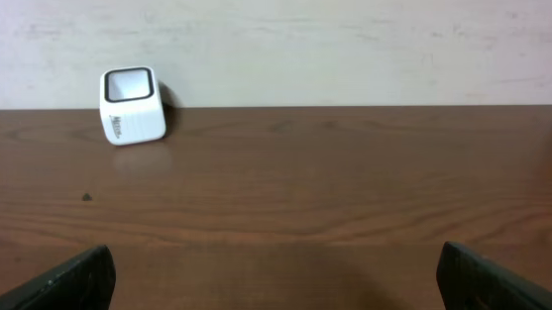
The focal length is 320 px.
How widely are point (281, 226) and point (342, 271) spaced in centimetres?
8.0

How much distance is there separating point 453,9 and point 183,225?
1.774 ft

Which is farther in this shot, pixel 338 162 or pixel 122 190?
pixel 338 162

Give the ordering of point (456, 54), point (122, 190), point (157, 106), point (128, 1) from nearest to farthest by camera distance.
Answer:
point (122, 190)
point (157, 106)
point (128, 1)
point (456, 54)

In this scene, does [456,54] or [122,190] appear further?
[456,54]

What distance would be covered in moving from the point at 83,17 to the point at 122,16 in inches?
2.63

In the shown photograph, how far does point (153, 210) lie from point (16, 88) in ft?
1.525

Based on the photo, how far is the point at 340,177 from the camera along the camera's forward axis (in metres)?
0.414

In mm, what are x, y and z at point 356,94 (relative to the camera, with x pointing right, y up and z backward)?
(151, 113, -606)

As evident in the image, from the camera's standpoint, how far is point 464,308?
8.4cm

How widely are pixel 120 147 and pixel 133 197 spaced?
0.139 m

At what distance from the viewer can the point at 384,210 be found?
1.178 feet

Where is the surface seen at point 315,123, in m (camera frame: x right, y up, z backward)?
(0.068, 0.054, -0.551)

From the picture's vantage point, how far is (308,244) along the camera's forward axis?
318 millimetres

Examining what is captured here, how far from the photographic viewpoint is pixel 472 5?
0.531 meters

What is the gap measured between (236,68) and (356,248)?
39.5 cm

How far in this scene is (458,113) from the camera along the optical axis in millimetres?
582

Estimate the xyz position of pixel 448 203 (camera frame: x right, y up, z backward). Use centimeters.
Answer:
(19.8, -5.6, -36.9)

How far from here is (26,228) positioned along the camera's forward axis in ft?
1.112

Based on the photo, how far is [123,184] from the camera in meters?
0.406

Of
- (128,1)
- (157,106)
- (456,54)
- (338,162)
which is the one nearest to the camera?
(338,162)

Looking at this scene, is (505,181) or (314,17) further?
(314,17)

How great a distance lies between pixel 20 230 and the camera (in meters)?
0.336
